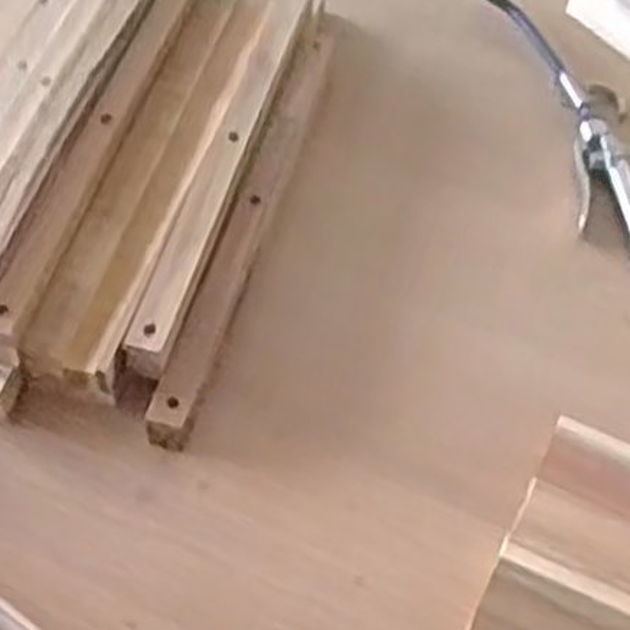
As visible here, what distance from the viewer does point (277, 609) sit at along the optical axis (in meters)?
0.526

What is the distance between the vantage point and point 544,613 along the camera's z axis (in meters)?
0.510

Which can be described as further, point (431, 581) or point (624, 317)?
point (624, 317)

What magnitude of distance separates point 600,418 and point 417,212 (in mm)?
183

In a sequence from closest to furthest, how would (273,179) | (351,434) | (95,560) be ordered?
(95,560) → (351,434) → (273,179)

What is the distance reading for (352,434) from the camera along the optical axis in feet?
1.970

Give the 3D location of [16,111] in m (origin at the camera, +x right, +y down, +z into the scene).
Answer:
(-0.180, -0.122, 0.658)

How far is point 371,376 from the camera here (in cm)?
62.1

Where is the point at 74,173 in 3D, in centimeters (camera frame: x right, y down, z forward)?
(-14.1, -8.2, 63.6)

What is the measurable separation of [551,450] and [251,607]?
0.601 feet

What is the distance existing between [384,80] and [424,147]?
7.1cm

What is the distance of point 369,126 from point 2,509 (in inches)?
14.06

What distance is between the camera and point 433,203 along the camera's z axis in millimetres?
704

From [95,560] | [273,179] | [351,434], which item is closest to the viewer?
[95,560]

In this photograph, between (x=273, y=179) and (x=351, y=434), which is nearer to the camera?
(x=351, y=434)

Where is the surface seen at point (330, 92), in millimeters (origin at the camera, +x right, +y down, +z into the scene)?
(11, -151, 751)

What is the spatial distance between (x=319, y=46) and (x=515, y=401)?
30.7 cm

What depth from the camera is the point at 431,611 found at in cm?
52.1

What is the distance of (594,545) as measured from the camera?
536mm

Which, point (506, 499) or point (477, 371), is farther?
point (477, 371)

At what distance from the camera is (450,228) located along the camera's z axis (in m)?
0.694

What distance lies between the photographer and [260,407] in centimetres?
60.1

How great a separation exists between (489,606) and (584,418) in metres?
0.140
